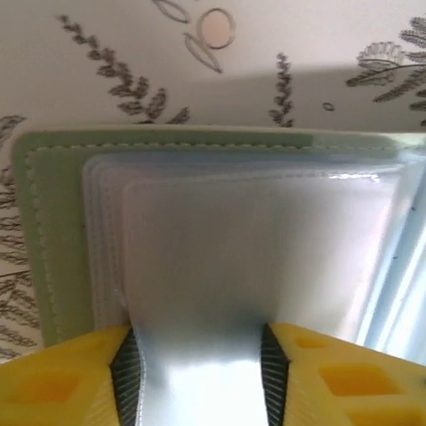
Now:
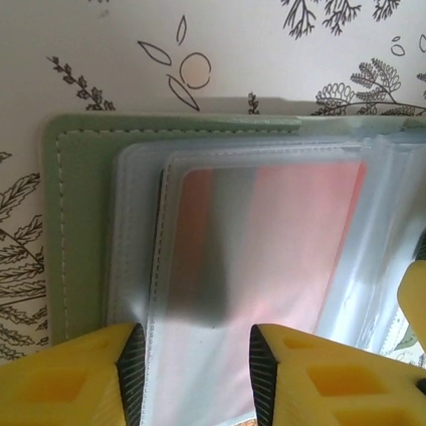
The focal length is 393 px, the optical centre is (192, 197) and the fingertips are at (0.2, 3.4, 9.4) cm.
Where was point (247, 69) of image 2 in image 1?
[276, 27]
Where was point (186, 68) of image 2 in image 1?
[205, 26]
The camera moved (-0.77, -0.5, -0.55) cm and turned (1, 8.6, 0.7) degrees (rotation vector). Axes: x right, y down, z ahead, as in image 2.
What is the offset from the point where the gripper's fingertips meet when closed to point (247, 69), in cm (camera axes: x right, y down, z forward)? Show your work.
In image 1: (276, 27)
Lens distortion: small
Corrected for the turn = (276, 27) rotated by (-1, -8.6, -0.7) degrees = (213, 38)
Disparity in x = 213 - 247 = -34 px
Pixels from centre = 213 - 192 = 21 px
Depth = (focal length * move right - pixels from centre * move ahead) / disparity = (393 * (-0.77) - 21 * (-0.55)) / (-34) = (-302.61 - (-11.55)) / (-34) = -291.06 / (-34) = 8.6 cm
Right of the camera = (x - centre x) * depth / focal length = (247 - 192) * 8.6 / 393 = 1.2 cm
Down from the camera = (y - centre y) * depth / focal length = (69 - 197) * 8.6 / 393 = -2.8 cm
From the fingertips = (right, down, depth) - fingertips = (1.2, -2.8, 8.6) - (0.2, 3.4, 9.4) = (1.0, -6.2, -0.8) cm
Between the fingers? no
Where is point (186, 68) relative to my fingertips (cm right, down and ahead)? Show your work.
In image 1: (205, 26)
Lens distortion: small
Corrected for the turn = (205, 26) rotated by (-1, -8.6, -0.7) degrees = (144, 33)
Disparity in x = 144 - 186 = -42 px
Pixels from centre = 144 - 192 = -48 px
Depth = (focal length * move right - pixels from centre * move ahead) / disparity = (393 * (-0.77) - (-48) * (-0.55)) / (-42) = (-302.61 - 26.4) / (-42) = -329.01 / (-42) = 7.8 cm
Right of the camera = (x - centre x) * depth / focal length = (186 - 192) * 7.8 / 393 = -0.1 cm
Down from the camera = (y - centre y) * depth / focal length = (68 - 197) * 7.8 / 393 = -2.6 cm
From the fingertips = (right, down, depth) - fingertips = (-0.1, -2.6, 7.8) - (0.2, 3.4, 9.4) = (-0.3, -6.0, -1.6) cm
Between the fingers? no
